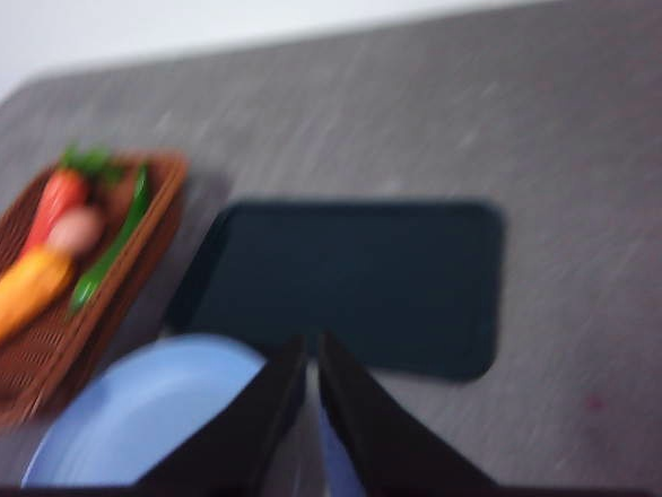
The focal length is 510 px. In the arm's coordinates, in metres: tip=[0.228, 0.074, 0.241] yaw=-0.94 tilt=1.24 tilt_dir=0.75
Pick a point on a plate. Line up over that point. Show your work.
Plate: pixel (153, 411)
Where the gripper would land: below the picture
Gap right in the picture ≈ -0.198 m
Gap up in the picture ≈ 0.124 m
Picture right, in the arm's axes = (cos(yaw), sin(yaw)) = (cos(-0.94), sin(-0.94)) = (0.590, -0.808)
Picture up, in the arm's axes = (-sin(yaw), cos(yaw)) = (0.808, 0.590)
Move = gap right × picture right + gap up × picture up = -0.198 × (0.590, -0.808) + 0.124 × (0.808, 0.590) = (-0.017, 0.233) m
Goal = tip + move = (0.228, 0.074) + (-0.017, 0.233) = (0.211, 0.307) m
Length of the move = √((-0.017)² + 0.233²) = 0.234 m
Lined up to begin with (within 0.02 m)? 0.234 ≥ 0.02, so no
